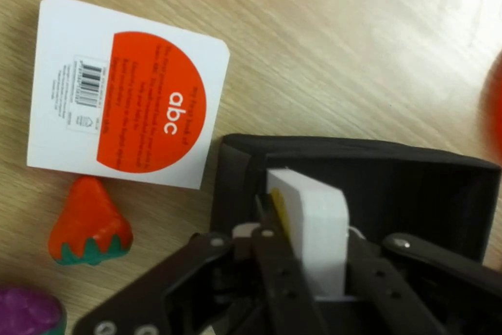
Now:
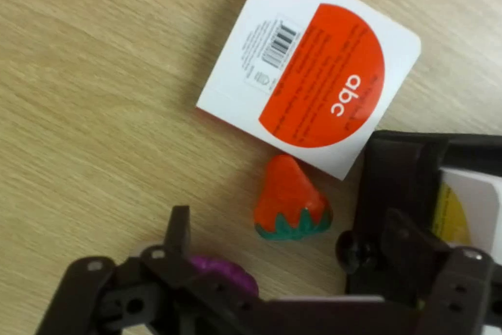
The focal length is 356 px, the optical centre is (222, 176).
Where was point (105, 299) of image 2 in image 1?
on the gripper
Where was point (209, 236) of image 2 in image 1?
[16, 263]
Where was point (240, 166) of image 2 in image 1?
[41, 189]
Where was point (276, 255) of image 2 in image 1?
[94, 274]
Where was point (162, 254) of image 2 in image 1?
on the gripper
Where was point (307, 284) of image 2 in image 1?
hidden
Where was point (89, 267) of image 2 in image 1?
on the gripper
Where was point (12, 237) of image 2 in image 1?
out of view
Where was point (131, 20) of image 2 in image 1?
out of view
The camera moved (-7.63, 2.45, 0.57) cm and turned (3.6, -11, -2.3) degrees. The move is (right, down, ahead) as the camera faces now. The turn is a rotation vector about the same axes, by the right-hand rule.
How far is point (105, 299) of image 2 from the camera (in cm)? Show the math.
Match in image 1: it moves with the camera, so can't triangulate
Depth by eye: about 9.9 cm
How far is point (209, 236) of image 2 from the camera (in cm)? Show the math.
Match in image 1: (16, 263)
Lens distortion: small
Without the rotation = (16, 263) rotated by (-3.6, 11, 2.3) degrees = (93, 272)
Parallax in x = 93 - 209 = -116 px
Pixels from centre = 93 - 222 = -129 px
Depth = (focal length * move right - pixels from centre * move ahead) / parallax = (356 * (-7.63) - (-129) * 0.57) / (-116) = (-2716.28 - (-73.53)) / (-116) = -2642.75 / (-116) = 22.8 cm
